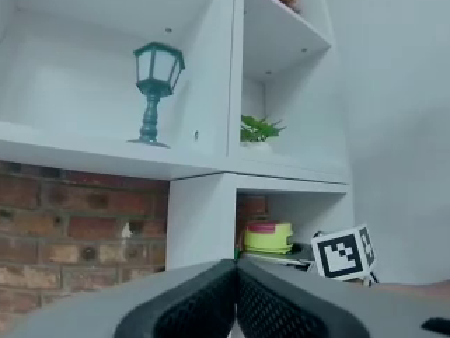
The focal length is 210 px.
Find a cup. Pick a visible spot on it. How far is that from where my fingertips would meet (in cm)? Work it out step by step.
Where the fingertips would meet: at (248, 253), depth ≈ 11.0 cm
Cup: at (268, 237), depth ≈ 32.2 cm
Ahead = object depth - fingertip depth = 32.2 - 11.0 = 21.2 cm
Right of the fingertips ≈ 4.7 cm
Down from the fingertips ≈ 7.7 cm
Distance = sqrt(ahead^2 + right^2 + down^2) = sqrt(21.2^2 + 4.7^2 + 7.7^2) = 23.0 cm
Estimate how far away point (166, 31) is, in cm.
41.9
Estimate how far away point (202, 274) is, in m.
0.09
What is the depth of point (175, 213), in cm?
35.9
